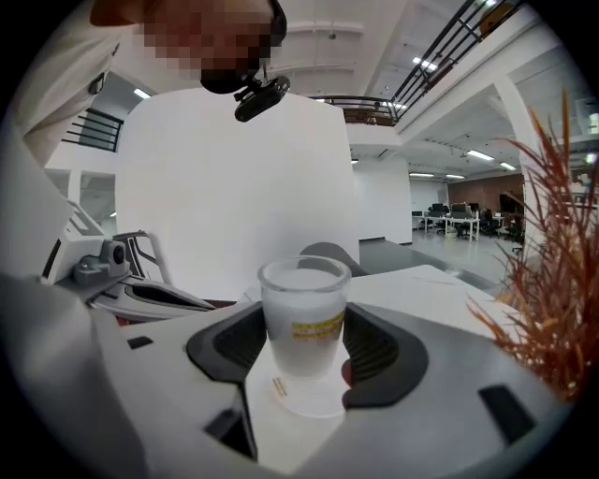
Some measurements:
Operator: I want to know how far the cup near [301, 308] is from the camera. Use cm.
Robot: Approx. 6.8 cm
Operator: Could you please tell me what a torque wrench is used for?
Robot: A torque wrench is used to tighten a fastener to a set amount of torque.
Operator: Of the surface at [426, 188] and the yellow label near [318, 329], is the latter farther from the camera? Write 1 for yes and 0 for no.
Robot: 0
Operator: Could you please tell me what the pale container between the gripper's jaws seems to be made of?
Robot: It seems to be made of translucent plastic or frosted glass.
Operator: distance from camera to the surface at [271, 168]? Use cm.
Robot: Approx. 115.2 cm
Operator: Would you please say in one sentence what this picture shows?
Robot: The picture shows a wide-angle view of a gripper around a pale cup in an open, office-like room.
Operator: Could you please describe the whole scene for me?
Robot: A gripper with dark, ridged pads is around a translucent cup in a bright indoor space with a large white panel behind it. A person wearing a dark device on their head leans in at the top left, and a reddish, grass-like plant stands on the right. Desks and chairs are visible in the background, along with black railings on an upper level.
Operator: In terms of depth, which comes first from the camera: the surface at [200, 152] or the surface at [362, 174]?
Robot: The surface at [200, 152]
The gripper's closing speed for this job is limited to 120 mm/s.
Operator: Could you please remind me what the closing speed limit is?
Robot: 120 mm/s
